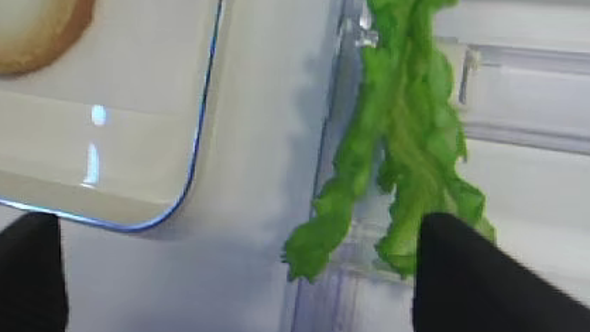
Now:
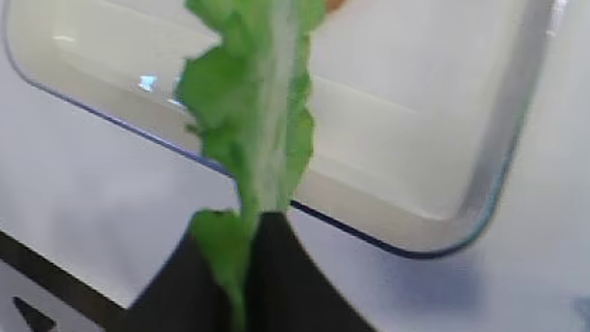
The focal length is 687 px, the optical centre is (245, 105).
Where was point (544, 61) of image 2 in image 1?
[234, 55]
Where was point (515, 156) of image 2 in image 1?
[226, 135]
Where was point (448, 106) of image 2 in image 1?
[171, 105]
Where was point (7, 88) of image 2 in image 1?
out of view
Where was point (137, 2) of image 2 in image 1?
out of view
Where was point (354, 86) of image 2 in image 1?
[100, 104]
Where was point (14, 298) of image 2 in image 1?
out of view
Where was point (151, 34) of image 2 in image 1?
out of view
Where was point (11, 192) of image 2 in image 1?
out of view
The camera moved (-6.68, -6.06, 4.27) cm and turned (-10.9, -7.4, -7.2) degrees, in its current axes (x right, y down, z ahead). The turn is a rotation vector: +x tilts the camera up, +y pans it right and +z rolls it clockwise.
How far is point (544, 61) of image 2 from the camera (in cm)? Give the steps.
Same point in image 1: (234, 55)
Lens distortion: small
Corrected for the turn = (234, 55) rotated by (10.9, 7.4, 7.2) degrees = (339, -76)
Parallax in x = 339 - 544 = -205 px
Pixels from centre = 339 - 245 = 94 px
Depth = (focal length * move right - pixels from centre * move ahead) / parallax = (687 * (-6.68) - 94 * 4.27) / (-205) = (-4589.16 - 401.38) / (-205) = -4990.54 / (-205) = 24.3 cm
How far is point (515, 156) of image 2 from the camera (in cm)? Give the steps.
Same point in image 1: (226, 135)
Lens distortion: small
Corrected for the turn = (226, 135) rotated by (10.9, 7.4, 7.2) degrees = (320, 7)
Parallax in x = 320 - 515 = -195 px
Pixels from centre = 320 - 245 = 75 px
Depth = (focal length * move right - pixels from centre * move ahead) / parallax = (687 * (-6.68) - 75 * 4.27) / (-195) = (-4589.16 - 320.25) / (-195) = -4909.41 / (-195) = 25.2 cm
